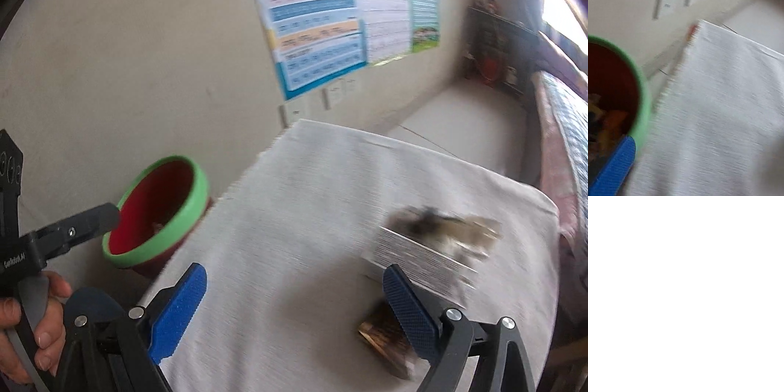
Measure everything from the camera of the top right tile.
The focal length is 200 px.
Prompt: Find the distance between point (766, 37) and the camera. (Unit: cm) A rough figure will do. Just the number.
Response: 127

Prompt: How far is point (681, 150) from me, looking through this camera (cm)? A rough figure will do. Just the number.
Response: 26

Prompt: How far off is point (664, 193) from whoever took this picture (cm)? A rough figure will do. Just the number.
Response: 22

Prompt: In this picture, how far from the camera is point (690, 128) (cm)? A rough figure will do. Just the number.
Response: 28

